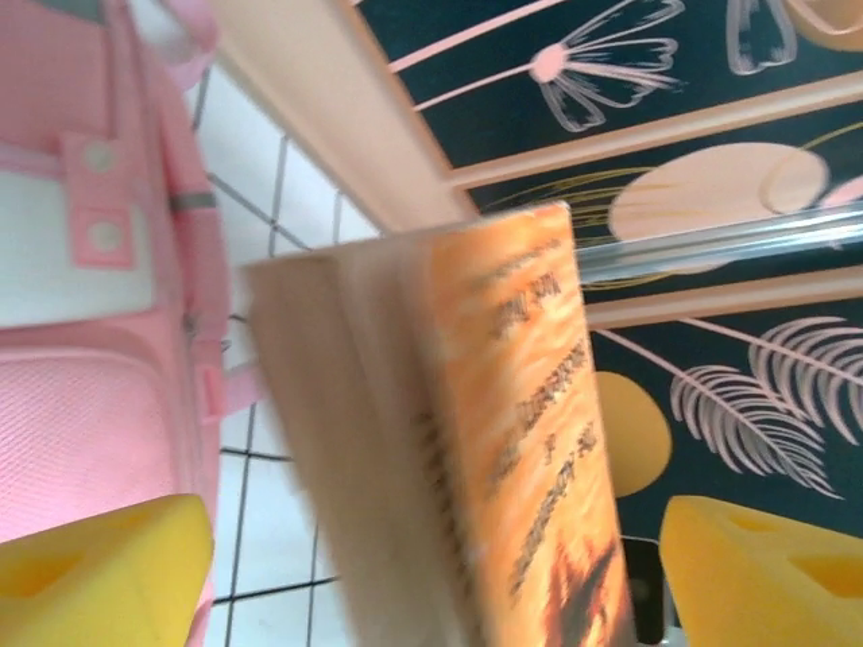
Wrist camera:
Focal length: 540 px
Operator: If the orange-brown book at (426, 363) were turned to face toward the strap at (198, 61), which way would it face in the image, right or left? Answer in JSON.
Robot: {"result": "left"}
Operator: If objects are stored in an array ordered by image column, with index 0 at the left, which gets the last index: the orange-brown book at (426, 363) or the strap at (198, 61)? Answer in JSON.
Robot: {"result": "the orange-brown book"}
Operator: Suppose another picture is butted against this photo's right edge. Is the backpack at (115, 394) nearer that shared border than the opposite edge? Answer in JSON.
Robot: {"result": "no"}
